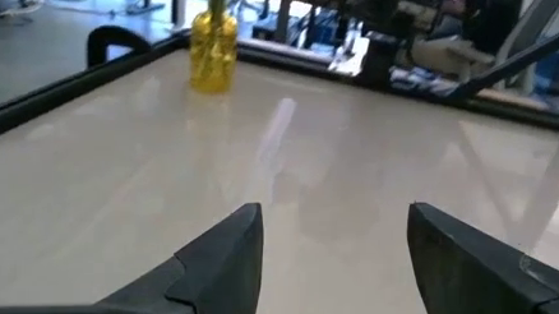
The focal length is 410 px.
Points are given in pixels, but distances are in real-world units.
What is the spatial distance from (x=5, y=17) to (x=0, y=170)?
4200 millimetres

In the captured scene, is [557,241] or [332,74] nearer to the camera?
[557,241]

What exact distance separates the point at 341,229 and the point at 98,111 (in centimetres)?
32.3

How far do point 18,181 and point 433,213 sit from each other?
0.367m

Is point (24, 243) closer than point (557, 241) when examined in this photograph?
Yes

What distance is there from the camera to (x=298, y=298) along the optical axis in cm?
29.1

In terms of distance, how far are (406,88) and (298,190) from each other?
0.403 metres

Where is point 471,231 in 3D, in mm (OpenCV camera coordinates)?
(41, 16, 85)

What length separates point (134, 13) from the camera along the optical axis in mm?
4368

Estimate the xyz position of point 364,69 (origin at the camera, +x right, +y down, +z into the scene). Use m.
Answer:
(0.151, -0.155, 0.724)

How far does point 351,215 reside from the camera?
38.9 centimetres

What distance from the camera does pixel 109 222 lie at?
1.088 ft

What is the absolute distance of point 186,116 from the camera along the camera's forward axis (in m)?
0.524

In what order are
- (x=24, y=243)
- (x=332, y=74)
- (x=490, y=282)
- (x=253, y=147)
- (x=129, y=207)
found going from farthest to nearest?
(x=332, y=74) → (x=253, y=147) → (x=129, y=207) → (x=24, y=243) → (x=490, y=282)

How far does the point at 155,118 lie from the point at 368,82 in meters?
0.391

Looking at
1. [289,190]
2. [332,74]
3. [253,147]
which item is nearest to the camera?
[289,190]

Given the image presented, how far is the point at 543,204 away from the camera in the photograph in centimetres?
45.9

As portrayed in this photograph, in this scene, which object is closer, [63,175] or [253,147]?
[63,175]

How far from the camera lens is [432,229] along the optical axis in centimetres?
8.9

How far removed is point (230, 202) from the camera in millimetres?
380

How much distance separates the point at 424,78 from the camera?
76.1 centimetres

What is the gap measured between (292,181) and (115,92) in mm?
289

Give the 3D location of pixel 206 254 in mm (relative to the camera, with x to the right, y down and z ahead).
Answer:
(-13, 18, 76)
